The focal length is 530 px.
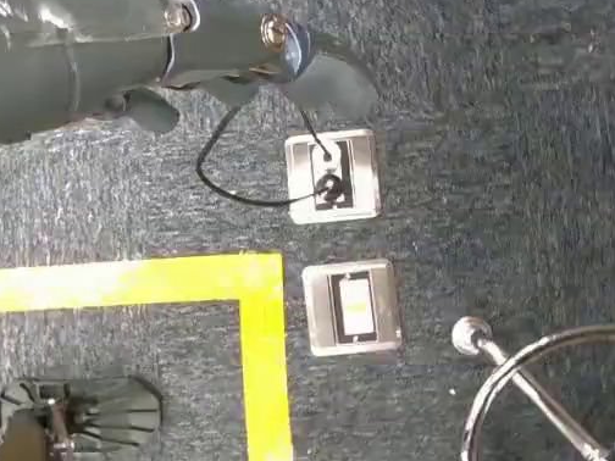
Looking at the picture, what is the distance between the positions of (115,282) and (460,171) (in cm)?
49.4

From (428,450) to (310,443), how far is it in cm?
15.6

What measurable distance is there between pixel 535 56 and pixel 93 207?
62.9cm

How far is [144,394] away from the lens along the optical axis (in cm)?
70.0

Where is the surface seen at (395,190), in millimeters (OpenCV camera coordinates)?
(115, -52, 719)

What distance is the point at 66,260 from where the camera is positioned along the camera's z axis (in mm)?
721

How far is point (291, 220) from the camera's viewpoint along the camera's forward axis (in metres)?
0.72

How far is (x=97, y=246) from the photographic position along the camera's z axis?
0.72m

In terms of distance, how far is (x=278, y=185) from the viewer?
72.4cm

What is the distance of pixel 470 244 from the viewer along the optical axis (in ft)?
2.34

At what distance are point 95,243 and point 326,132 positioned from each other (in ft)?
1.17

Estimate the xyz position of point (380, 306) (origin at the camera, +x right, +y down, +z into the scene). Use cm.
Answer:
(9.4, 10.2, 71.0)

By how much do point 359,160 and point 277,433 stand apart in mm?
386

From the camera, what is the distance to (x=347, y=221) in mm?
718

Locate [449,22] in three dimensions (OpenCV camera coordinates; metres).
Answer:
(0.185, -0.275, 0.731)

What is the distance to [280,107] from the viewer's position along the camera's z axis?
73.2cm

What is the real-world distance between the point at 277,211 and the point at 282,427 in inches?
11.61

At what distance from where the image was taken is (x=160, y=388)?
0.71m
